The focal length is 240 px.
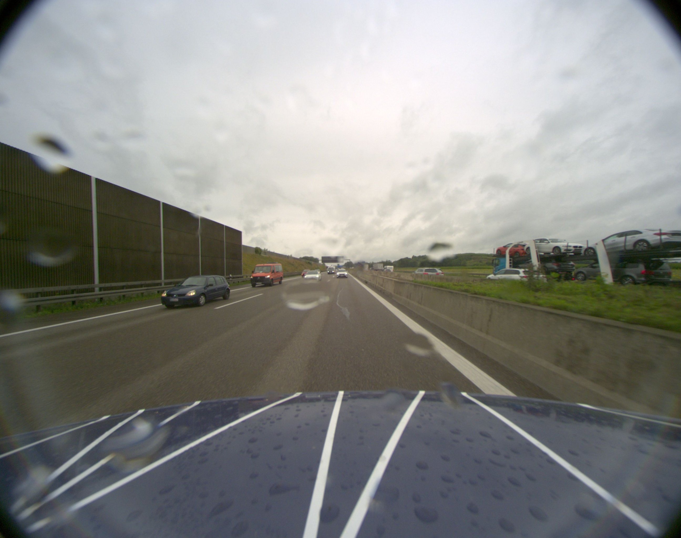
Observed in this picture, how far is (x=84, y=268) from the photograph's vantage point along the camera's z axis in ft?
42.8

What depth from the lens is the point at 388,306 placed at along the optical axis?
10020 mm

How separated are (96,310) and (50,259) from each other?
308 cm

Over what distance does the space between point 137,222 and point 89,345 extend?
46.2 ft

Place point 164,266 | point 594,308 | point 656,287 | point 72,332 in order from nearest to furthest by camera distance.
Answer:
point 594,308 < point 72,332 < point 656,287 < point 164,266

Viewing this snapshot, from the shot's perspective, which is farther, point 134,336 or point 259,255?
point 259,255

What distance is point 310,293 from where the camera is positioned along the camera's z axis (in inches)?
634

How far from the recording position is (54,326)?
8.24 metres

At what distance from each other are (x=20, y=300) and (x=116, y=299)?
4510 millimetres

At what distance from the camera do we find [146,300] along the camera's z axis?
49.3 feet

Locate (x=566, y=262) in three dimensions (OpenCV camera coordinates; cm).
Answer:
(1674, -72, 1785)

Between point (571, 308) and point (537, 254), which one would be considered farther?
point (537, 254)

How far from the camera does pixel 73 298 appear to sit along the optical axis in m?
11.3

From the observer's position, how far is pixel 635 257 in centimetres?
1295

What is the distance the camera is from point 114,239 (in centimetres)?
1471

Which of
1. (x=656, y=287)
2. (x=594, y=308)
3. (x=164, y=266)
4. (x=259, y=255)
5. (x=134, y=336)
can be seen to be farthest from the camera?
(x=259, y=255)

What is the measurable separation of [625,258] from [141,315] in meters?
24.6

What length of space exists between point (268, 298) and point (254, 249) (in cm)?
5811

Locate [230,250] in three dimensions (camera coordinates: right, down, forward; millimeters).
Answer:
(-13869, -2612, 29878)

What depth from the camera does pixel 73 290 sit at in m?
11.5

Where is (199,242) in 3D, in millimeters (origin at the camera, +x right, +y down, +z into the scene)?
(-13954, -2821, 23377)

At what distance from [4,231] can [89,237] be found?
3.36 meters

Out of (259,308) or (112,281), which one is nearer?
(259,308)
